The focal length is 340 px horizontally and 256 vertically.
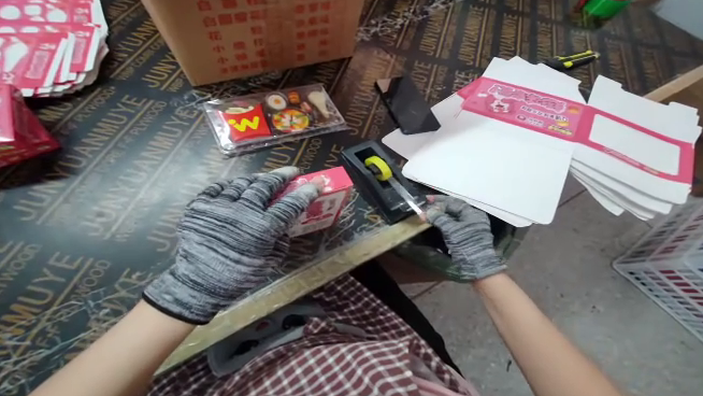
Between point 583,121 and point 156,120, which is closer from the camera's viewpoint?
point 156,120

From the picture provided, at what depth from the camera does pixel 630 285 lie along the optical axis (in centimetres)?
121.9

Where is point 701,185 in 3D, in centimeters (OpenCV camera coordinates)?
(138.8, -6.8, 132.0)

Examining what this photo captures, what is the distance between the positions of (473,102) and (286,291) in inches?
19.73

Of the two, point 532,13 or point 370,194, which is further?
point 532,13

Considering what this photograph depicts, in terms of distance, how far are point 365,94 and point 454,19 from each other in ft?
1.195

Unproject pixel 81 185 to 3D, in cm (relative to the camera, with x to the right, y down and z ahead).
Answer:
(-36.2, -2.4, 46.9)

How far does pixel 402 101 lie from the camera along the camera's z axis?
0.586m

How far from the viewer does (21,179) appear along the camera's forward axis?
46.1 cm

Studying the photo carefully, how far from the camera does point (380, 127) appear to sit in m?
0.561

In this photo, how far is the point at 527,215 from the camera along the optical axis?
0.485 meters

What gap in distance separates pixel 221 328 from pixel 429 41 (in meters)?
0.732

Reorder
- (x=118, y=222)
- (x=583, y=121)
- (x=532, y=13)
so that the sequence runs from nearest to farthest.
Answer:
1. (x=118, y=222)
2. (x=583, y=121)
3. (x=532, y=13)

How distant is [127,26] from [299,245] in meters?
0.601

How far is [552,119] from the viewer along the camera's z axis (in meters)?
0.574

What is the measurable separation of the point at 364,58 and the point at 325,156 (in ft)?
0.946

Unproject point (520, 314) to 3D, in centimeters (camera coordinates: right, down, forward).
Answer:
(16.9, 15.1, 35.8)

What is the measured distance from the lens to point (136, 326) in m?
0.245

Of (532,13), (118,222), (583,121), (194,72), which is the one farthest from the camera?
(532,13)

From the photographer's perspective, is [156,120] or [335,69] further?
[335,69]

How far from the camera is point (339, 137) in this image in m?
0.544

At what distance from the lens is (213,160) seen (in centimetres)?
50.4

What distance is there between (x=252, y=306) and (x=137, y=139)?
1.158ft
